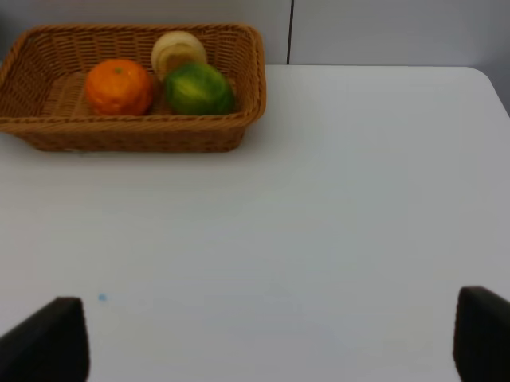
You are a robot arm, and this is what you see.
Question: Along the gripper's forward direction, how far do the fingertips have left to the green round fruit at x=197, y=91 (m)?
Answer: 0.417 m

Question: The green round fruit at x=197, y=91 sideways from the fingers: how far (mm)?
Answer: left by 63 mm

